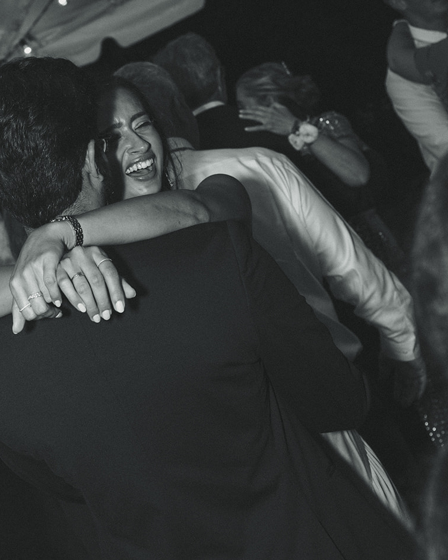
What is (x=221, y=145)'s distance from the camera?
2.74 m

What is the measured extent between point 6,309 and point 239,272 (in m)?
0.39

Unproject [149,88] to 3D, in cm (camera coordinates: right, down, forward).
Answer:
(-20, -51, 243)

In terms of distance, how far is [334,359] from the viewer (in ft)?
4.61

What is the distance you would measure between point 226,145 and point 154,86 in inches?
15.9

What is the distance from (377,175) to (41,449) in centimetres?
186

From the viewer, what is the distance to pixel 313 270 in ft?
7.01

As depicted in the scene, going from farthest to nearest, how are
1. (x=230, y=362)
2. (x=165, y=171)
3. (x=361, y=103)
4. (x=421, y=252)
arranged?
(x=361, y=103)
(x=165, y=171)
(x=230, y=362)
(x=421, y=252)

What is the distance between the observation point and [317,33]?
20.6 ft

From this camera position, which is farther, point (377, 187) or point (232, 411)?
point (377, 187)

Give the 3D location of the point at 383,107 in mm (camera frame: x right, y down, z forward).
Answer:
(1041, -1131, 6109)

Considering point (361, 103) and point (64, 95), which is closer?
point (64, 95)

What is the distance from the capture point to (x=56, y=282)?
129cm

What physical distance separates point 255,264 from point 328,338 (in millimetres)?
166

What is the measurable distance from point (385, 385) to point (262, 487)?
121cm

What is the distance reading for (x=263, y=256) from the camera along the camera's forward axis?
4.47 feet

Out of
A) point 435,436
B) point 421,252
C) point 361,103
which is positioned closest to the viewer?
point 421,252

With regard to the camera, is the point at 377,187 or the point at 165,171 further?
the point at 377,187

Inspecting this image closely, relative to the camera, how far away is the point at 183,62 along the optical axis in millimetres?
2978

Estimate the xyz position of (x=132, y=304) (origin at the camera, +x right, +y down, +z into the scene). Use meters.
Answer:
(-0.13, 0.04, 1.34)

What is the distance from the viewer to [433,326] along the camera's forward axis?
0.72m

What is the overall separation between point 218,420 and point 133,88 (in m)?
0.91

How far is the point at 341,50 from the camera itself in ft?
20.4
